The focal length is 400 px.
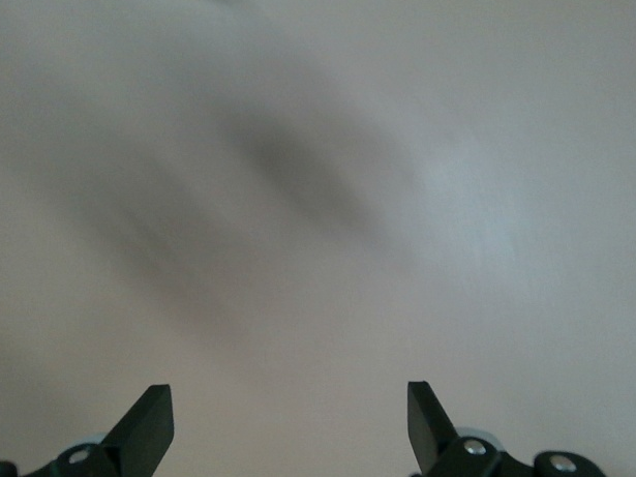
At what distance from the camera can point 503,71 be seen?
315mm

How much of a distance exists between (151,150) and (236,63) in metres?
0.12

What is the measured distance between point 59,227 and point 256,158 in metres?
0.23

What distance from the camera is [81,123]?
0.39 m

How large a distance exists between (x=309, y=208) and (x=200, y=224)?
11.0cm

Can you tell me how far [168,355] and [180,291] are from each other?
0.253 feet

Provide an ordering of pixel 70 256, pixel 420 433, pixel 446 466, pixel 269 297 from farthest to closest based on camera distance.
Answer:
pixel 70 256 > pixel 269 297 > pixel 420 433 > pixel 446 466

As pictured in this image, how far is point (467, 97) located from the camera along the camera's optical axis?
1.064 ft

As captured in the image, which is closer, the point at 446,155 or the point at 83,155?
the point at 446,155

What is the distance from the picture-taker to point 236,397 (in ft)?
1.39

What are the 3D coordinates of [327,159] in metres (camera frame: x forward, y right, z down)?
(0.355, 0.008, -0.069)

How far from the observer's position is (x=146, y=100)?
1.218 ft

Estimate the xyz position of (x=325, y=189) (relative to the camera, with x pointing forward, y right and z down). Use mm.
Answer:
(361, 7, -44)

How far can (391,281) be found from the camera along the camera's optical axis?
0.37 meters

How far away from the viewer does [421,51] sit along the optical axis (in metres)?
0.32

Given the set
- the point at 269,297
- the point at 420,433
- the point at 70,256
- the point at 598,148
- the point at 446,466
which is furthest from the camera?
the point at 70,256

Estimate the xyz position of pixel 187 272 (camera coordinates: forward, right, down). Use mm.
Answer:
(402, -131, 35)

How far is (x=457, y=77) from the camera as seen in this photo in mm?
322

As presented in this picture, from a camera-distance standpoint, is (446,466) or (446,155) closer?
(446,466)

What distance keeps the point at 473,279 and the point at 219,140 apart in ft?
0.86

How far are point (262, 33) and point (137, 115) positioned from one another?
140 millimetres

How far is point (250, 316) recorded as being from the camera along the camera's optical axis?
1.315 feet

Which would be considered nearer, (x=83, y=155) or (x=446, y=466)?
(x=446, y=466)
